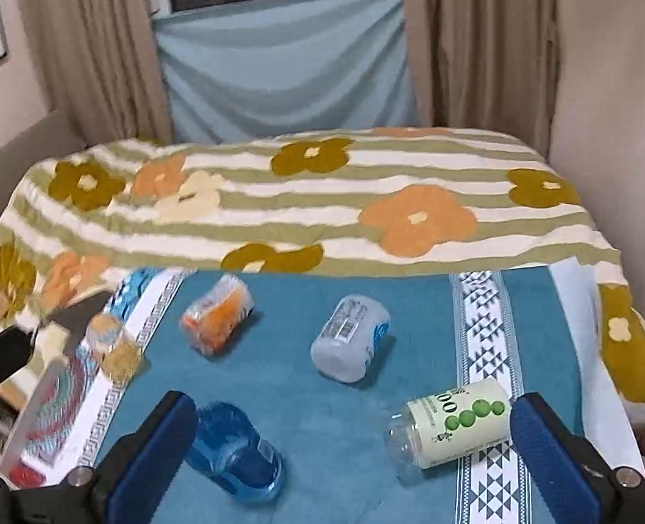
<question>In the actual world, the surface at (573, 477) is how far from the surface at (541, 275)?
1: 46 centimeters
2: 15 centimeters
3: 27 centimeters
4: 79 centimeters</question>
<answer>1</answer>
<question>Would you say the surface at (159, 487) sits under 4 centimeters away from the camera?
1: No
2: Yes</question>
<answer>1</answer>
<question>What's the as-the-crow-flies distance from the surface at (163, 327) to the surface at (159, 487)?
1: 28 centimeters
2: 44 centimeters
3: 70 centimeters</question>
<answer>2</answer>
